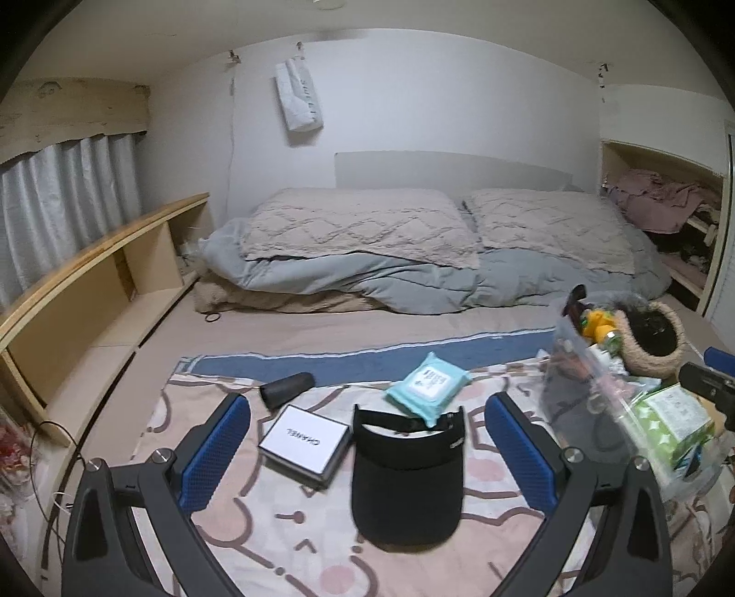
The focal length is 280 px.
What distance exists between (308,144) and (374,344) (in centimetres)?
81.7

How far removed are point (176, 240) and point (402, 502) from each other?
4.257 ft

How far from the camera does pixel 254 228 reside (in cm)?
73.3

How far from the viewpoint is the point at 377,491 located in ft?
1.02

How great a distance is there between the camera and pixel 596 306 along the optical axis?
33.6 centimetres

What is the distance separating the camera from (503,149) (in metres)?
0.95

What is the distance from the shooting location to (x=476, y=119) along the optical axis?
0.89m

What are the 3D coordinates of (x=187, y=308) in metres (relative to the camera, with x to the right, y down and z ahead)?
(-0.568, -0.017, 0.774)

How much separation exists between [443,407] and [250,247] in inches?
24.56

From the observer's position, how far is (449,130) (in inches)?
36.30

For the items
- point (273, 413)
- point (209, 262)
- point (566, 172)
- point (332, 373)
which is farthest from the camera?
point (566, 172)

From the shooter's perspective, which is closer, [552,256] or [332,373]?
[332,373]

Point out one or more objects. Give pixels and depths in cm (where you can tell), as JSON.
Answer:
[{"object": "wooden shelf", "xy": [92, 294]}, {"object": "patterned cloth", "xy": [285, 519], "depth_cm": 29.8}, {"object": "black sun visor", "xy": [407, 478], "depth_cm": 30.7}, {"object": "black cylinder", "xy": [287, 389], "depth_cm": 47.7}, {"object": "teal wipes pack", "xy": [428, 387], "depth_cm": 46.0}]

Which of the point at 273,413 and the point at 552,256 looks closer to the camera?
the point at 273,413

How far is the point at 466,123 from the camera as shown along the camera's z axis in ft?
2.96

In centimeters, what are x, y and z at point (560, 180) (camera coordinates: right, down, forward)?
(93.1, -63.7, 99.6)

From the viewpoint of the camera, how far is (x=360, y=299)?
2.469 feet

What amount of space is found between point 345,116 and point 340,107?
0.152 feet
